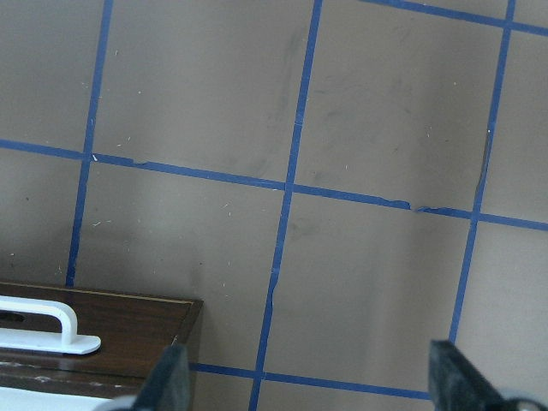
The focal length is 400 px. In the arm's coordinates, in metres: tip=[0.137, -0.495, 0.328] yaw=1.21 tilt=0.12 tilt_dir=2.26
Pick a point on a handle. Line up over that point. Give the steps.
Handle: at (69, 342)
Going straight down, the gripper lands at: (272, 253)
Gap right in the image ≈ -0.189 m
Gap up in the image ≈ -0.061 m
Image right, in the arm's axes = (cos(yaw), sin(yaw)) = (cos(1.21), sin(1.21)) = (0.353, 0.936)
Image up, in the arm's axes = (-sin(yaw), cos(yaw)) = (-0.936, 0.353)
Move = gap right × image right + gap up × image up = -0.189 × (0.353, 0.936) + (-0.061) × (-0.936, 0.353) = (-0.010, -0.198) m
Target = tip + move = (0.137, -0.495) + (-0.010, -0.198) = (0.127, -0.693) m
Length of the move = √((-0.010)² + (-0.198)²) = 0.198 m
Lined up before moving (within 0.02 m)? 0.198 ≥ 0.02, so no
